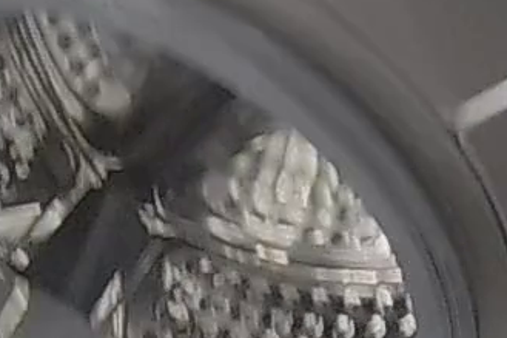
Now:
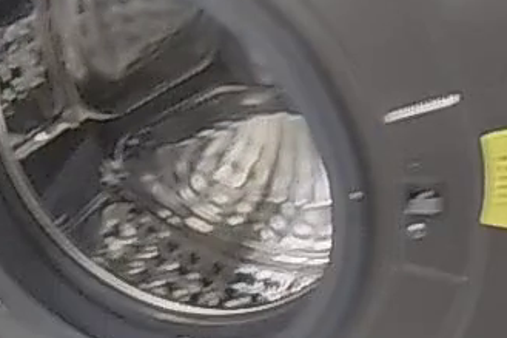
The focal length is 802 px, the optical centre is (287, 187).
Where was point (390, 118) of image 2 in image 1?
[464, 119]
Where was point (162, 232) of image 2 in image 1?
[224, 292]
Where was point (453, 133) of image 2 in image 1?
out of view
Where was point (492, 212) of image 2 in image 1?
out of view
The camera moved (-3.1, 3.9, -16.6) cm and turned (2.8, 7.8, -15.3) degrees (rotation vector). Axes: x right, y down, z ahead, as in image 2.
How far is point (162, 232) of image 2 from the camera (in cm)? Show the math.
Same point in image 1: (224, 292)
Lens distortion: small
Corrected for the turn = (224, 292) rotated by (-2.8, -7.8, 15.3) degrees = (81, 299)
Parallax in x = 81 − 162 = -81 px
Pixels from centre = 81 − 287 = -206 px
Depth = (focal length × move right − pixels from centre × move ahead) ÷ parallax = (802 × (-3.1) − (-206) × (-16.6)) ÷ (-81) = (-2486.2 − 3419.6) ÷ (-81) = -5905.8 ÷ (-81) = 72.9 cm
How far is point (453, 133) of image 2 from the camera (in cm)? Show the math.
Same point in image 1: out of view, so can't triangulate
Depth ≈ 40.6 cm
